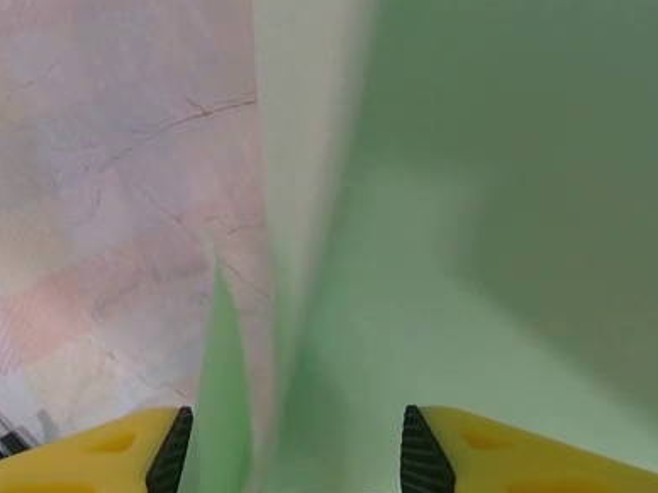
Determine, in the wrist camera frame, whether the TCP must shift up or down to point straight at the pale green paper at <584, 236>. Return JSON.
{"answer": "up"}
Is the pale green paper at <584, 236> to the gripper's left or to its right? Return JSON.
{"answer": "right"}
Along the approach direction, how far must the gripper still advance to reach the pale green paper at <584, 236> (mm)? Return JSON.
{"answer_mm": 12}
